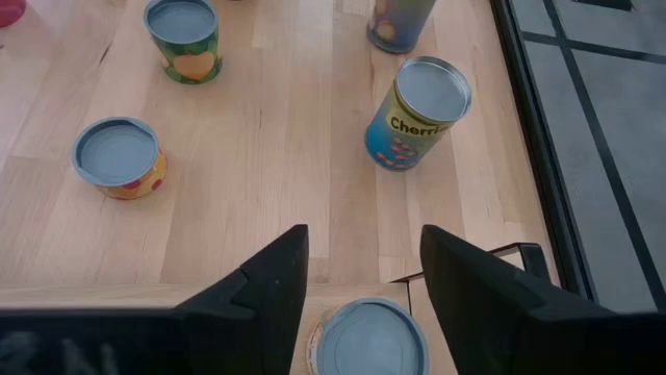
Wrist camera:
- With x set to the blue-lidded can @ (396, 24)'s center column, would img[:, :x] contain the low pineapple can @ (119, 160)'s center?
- Yes
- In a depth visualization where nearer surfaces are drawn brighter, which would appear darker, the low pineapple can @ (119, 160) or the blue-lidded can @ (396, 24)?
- The blue-lidded can
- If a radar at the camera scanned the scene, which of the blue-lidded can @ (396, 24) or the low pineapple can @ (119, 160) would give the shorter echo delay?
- The low pineapple can
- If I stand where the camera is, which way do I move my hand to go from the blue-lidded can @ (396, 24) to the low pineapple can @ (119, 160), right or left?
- Left
